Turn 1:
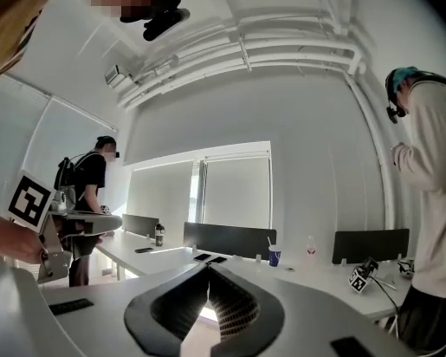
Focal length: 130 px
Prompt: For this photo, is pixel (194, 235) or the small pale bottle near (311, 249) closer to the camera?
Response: The small pale bottle near (311, 249).

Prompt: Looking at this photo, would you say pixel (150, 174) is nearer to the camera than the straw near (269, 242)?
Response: Nope.

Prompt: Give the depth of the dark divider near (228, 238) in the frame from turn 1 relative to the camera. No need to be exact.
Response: 1.0 m.

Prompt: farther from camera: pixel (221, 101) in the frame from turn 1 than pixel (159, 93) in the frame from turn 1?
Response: Nope.

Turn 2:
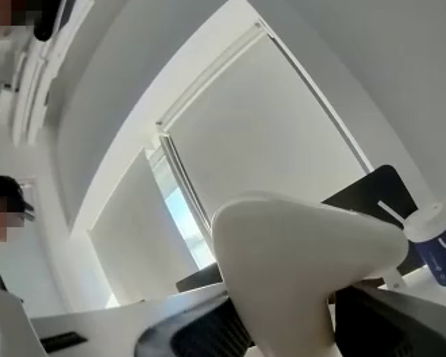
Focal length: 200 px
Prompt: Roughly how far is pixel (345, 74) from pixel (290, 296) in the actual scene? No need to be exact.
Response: 0.5 m.

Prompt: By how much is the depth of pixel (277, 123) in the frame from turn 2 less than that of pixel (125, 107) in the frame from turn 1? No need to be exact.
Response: 1.1 m.

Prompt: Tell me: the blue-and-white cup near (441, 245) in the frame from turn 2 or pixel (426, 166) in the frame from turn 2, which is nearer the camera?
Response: The blue-and-white cup near (441, 245) in the frame from turn 2.

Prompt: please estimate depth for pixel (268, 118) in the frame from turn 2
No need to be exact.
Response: 0.8 m.

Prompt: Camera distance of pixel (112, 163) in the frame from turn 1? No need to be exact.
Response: 1.6 m.

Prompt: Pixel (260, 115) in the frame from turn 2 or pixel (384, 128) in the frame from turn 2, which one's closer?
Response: Pixel (384, 128) in the frame from turn 2.

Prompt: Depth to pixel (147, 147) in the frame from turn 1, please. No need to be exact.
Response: 1.7 m.

